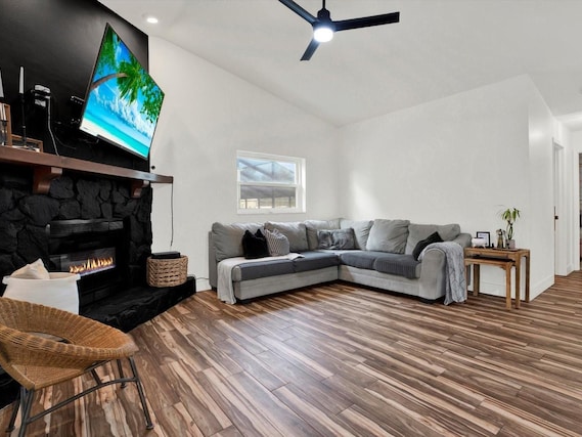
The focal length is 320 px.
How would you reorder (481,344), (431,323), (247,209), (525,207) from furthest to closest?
(247,209) > (525,207) > (431,323) > (481,344)

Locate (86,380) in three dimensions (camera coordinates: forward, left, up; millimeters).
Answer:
(2127, 1302, -1031)

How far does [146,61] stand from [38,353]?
3.58m

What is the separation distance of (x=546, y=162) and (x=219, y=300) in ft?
14.8

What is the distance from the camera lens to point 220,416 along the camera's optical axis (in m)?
1.70

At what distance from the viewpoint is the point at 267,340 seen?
2.67 m

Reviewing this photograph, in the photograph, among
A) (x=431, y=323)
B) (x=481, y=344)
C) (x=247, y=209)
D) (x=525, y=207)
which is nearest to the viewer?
(x=481, y=344)

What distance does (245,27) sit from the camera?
355cm

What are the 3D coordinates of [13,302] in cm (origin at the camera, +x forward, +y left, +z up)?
(165, 135, -41)

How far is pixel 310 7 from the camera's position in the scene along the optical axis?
122 inches

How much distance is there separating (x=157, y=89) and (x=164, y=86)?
622 millimetres

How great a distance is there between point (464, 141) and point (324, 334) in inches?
122

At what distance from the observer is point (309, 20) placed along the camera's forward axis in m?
2.50

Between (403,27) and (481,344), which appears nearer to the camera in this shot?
(481,344)

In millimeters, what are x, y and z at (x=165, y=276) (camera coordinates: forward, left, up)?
(3618, 1375, -640)

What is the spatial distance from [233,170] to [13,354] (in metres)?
3.59

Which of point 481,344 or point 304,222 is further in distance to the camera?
point 304,222

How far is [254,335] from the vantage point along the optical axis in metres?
2.78

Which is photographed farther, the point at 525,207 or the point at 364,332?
the point at 525,207

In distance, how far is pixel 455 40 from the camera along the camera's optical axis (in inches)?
124

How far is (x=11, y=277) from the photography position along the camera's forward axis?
6.59 feet

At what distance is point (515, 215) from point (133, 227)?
4.27m

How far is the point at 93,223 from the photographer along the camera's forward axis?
10.1ft
